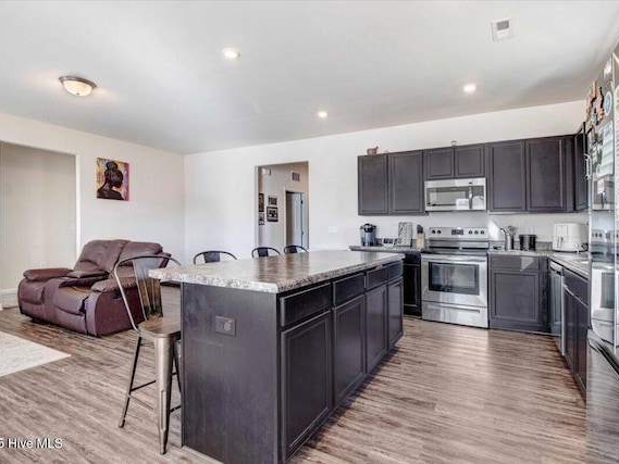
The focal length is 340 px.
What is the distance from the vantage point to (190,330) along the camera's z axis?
179 cm

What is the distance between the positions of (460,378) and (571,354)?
841 mm

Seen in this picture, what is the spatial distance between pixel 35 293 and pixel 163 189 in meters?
3.32

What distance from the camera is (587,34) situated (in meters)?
2.72

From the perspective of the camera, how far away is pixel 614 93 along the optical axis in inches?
48.9

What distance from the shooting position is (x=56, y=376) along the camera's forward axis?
2735mm

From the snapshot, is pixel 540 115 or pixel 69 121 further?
pixel 69 121

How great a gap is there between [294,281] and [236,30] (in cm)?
221

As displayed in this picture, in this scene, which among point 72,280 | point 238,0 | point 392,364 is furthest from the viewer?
point 72,280

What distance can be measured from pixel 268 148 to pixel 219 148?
1.10 metres

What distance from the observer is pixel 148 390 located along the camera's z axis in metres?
2.53

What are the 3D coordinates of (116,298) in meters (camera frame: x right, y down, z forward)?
(-2.19, 0.76, 3.86)

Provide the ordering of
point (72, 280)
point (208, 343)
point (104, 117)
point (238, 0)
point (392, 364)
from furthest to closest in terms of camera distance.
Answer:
point (104, 117) > point (72, 280) > point (392, 364) > point (238, 0) > point (208, 343)

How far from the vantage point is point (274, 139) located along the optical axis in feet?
20.1

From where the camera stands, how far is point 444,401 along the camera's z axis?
233cm

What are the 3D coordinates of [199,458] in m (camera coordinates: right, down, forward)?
(-0.58, 1.19, 1.78)

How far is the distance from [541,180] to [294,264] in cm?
337

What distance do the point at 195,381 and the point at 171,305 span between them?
3499 millimetres

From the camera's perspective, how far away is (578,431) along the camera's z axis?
1.97 metres

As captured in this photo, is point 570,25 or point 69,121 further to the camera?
point 69,121

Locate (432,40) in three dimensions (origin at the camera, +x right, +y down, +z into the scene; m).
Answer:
(1.04, -1.62, 2.86)

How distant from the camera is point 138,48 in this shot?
2987 mm

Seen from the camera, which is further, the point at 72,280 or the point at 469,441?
the point at 72,280
